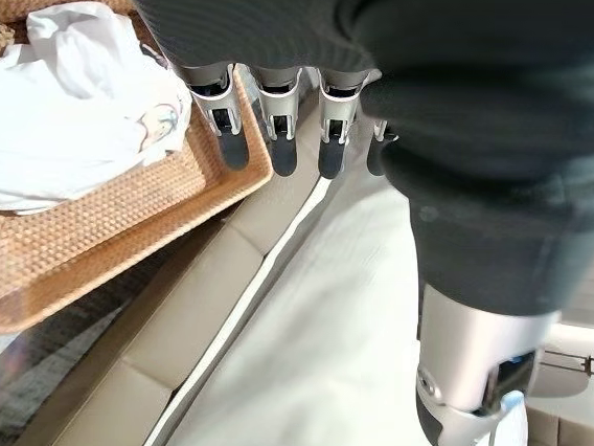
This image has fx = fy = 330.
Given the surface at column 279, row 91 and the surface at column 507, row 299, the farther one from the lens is the surface at column 279, row 91.
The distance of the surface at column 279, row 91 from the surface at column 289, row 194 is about 16.6 inches.
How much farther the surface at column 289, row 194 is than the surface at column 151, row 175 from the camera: 3.6 inches.
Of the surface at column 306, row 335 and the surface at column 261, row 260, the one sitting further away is the surface at column 261, row 260.
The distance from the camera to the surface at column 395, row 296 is 18.1 inches.
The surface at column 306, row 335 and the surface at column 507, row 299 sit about 15.1 inches from each other.
